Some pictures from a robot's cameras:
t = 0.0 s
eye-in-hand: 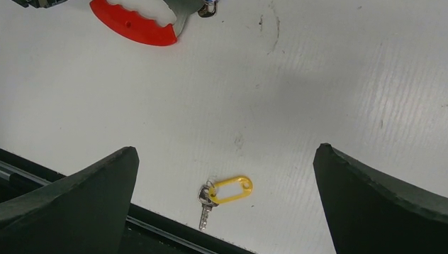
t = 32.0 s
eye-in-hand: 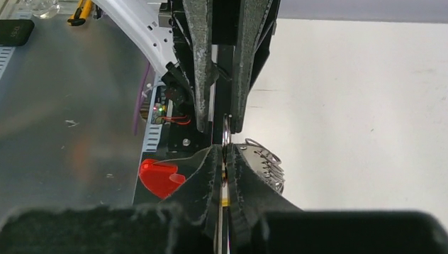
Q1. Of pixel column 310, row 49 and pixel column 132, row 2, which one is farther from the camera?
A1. Pixel column 310, row 49

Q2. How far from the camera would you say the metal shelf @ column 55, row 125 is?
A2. 23.5 inches

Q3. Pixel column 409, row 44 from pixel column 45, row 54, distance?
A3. 32.4 inches

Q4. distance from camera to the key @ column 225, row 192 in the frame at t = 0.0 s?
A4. 12.8 inches

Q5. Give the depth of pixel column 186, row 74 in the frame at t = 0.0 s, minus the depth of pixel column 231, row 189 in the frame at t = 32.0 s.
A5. 8.8 inches

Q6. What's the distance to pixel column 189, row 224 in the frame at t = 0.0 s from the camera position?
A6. 13.8 inches

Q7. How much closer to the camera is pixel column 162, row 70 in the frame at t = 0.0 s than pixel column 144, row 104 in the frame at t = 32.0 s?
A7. 11.3 inches

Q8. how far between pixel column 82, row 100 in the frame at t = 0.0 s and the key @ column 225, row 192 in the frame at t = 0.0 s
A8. 8.0 inches

